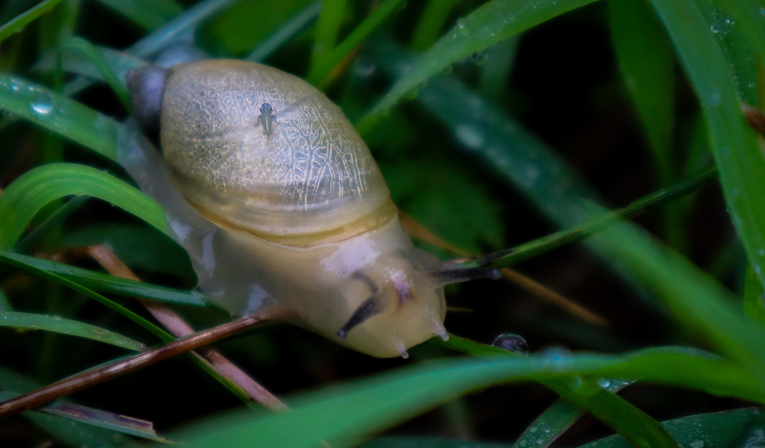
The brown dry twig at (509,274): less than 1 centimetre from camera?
nope
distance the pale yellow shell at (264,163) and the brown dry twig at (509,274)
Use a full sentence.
distance from the pale yellow shell at (264,163) to the brown dry twig at (509,274) is roughly 13 millimetres
